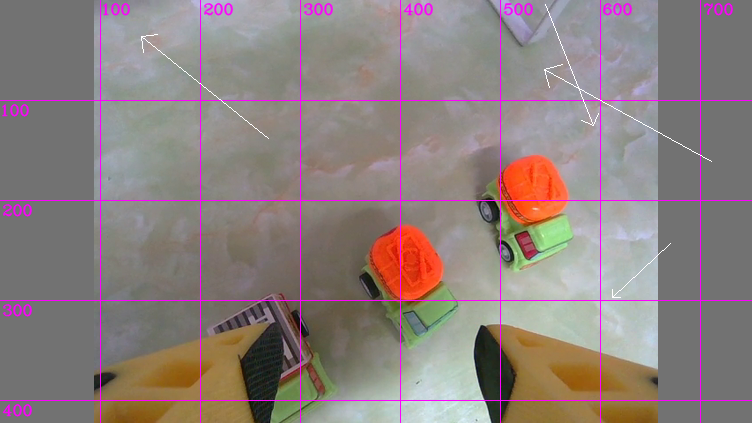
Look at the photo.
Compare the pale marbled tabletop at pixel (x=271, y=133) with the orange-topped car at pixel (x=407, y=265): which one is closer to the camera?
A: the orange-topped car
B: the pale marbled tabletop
A
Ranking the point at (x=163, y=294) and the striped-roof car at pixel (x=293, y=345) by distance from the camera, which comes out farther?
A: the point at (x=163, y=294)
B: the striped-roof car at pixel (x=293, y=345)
A
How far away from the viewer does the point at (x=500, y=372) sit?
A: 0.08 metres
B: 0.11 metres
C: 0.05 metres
A
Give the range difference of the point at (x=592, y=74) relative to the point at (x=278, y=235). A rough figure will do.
0.05 metres
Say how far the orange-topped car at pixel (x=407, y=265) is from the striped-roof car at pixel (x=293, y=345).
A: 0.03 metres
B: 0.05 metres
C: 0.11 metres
B
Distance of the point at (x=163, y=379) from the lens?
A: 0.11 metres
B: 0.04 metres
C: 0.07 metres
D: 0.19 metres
C
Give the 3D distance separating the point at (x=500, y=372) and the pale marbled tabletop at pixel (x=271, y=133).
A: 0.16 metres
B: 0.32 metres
A
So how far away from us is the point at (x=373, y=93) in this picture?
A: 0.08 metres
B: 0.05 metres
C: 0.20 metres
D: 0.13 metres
C
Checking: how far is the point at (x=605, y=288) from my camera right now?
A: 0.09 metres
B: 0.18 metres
B
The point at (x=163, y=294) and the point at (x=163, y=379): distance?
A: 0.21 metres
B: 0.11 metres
B
